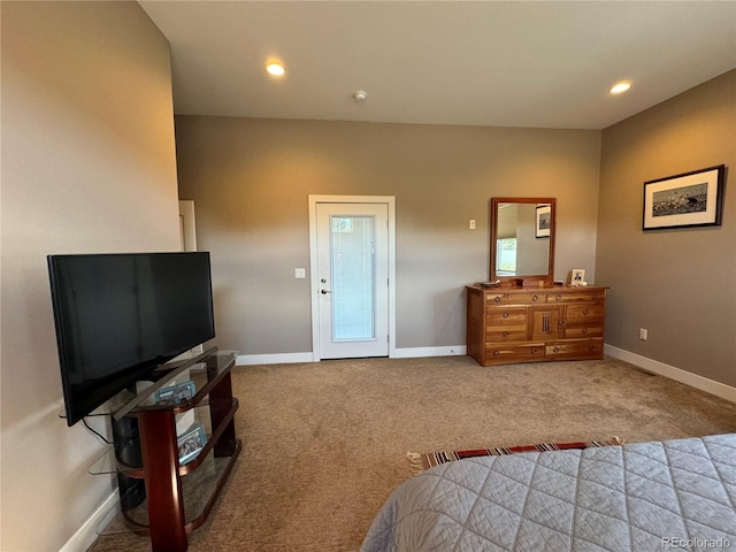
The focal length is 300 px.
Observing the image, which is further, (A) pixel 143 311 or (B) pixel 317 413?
(B) pixel 317 413

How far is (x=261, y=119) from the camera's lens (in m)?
3.42

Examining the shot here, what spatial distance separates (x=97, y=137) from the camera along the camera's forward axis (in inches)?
60.6

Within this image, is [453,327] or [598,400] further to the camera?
[453,327]

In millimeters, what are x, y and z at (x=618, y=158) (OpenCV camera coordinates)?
(3073, -1448, 3697)

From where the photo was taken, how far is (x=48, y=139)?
1.28 meters

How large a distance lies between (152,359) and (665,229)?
183 inches

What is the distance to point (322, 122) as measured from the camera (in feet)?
11.5

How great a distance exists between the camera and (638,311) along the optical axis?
3.48 metres

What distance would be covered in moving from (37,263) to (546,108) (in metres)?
4.26

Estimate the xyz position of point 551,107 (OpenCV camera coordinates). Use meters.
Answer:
(1.98, -1.82, 3.25)

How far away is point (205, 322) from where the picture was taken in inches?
79.0

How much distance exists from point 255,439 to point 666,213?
14.7 ft

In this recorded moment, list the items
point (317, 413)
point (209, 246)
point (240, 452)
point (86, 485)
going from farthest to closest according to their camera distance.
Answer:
point (209, 246)
point (317, 413)
point (240, 452)
point (86, 485)

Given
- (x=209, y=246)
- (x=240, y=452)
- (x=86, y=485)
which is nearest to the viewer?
(x=86, y=485)

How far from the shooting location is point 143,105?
6.25 feet

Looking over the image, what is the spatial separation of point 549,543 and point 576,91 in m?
3.64

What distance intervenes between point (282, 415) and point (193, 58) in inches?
116

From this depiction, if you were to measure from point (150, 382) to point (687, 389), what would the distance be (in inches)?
176

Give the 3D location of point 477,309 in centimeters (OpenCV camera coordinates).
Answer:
(130, 40, 357)

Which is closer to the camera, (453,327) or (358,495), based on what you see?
(358,495)

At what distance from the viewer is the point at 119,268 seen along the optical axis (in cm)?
139

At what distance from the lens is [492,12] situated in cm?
191
